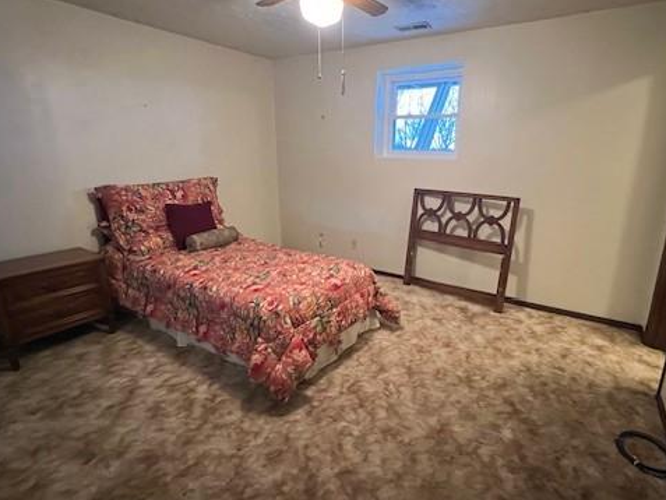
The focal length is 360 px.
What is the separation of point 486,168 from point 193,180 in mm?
2737

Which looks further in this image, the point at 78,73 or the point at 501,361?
the point at 78,73

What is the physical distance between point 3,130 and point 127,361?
178cm

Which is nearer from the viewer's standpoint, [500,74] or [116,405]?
[116,405]

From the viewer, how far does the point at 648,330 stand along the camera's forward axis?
2.46 m

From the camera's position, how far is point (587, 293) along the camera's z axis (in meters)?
2.84

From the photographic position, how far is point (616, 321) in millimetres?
2745

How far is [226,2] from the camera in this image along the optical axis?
257 centimetres

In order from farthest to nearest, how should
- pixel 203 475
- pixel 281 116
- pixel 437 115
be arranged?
pixel 281 116 > pixel 437 115 > pixel 203 475

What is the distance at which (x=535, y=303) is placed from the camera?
3.10m

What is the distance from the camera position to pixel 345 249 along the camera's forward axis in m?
4.33

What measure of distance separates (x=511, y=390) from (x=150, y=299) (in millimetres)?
2519

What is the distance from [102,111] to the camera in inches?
122

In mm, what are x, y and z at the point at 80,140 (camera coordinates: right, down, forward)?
(-1952, -862, 2997)

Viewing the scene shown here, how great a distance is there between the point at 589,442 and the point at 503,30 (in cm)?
299

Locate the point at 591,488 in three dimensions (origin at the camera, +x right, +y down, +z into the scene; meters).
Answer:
(1.11, 1.02, 1.46)

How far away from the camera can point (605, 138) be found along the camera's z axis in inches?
101

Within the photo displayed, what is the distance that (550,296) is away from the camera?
302 cm

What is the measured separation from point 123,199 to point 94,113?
719mm

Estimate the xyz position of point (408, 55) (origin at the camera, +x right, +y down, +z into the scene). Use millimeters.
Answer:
(735, -1868, 3351)

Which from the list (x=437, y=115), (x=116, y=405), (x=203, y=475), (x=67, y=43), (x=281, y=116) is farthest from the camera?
(x=281, y=116)

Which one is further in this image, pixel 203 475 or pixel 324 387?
pixel 324 387

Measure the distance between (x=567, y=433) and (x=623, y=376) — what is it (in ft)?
2.57
